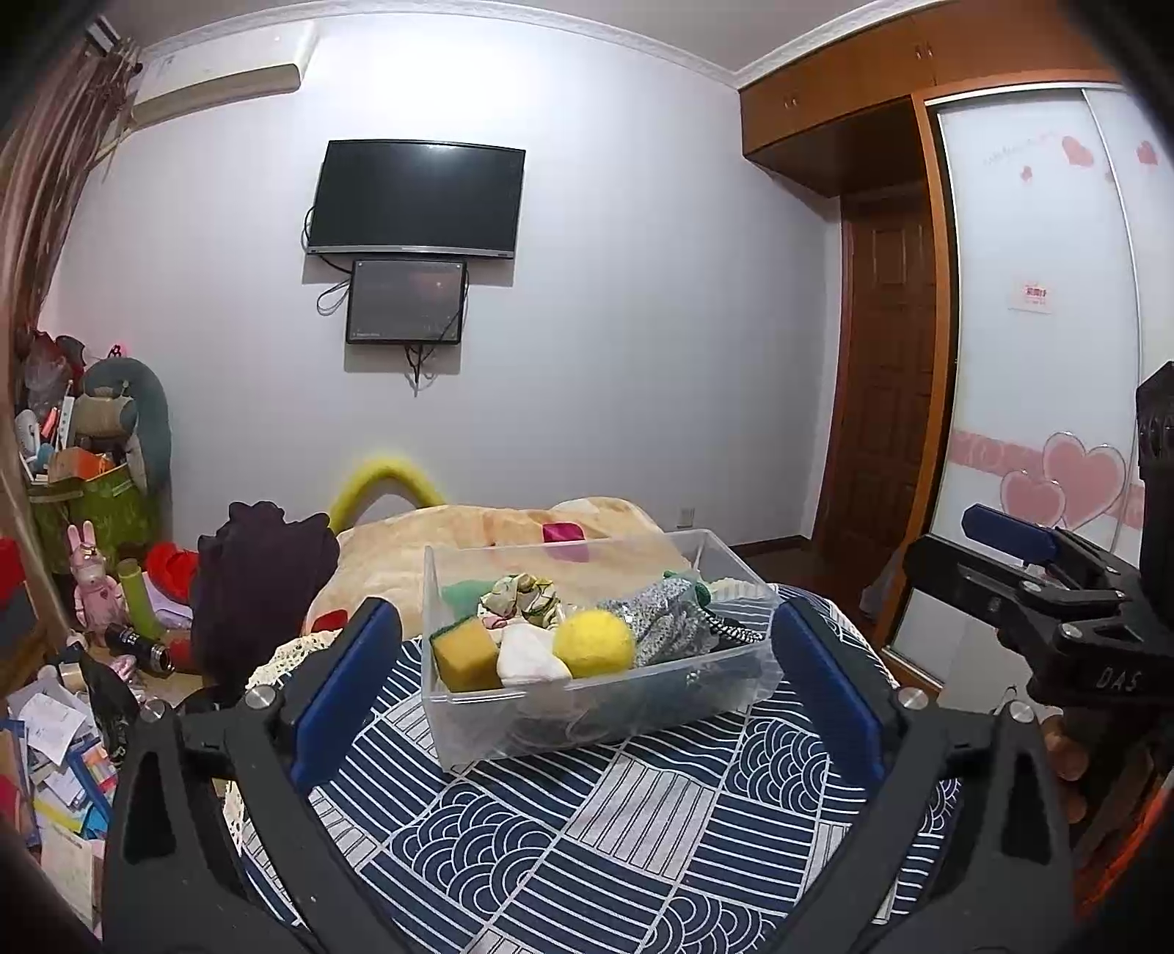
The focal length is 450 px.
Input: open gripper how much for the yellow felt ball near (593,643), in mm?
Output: Something like 47mm.
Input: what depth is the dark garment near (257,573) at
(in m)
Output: The dark garment near (257,573) sits about 0.595m away.
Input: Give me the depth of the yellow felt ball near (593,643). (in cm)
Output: It's about 24.1cm away.
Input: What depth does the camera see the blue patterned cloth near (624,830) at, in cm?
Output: It's roughly 20.3cm from the lens.
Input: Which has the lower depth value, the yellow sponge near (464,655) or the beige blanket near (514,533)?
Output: It looks like the yellow sponge is nearer.
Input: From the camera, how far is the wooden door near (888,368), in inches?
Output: 70.2in or so.
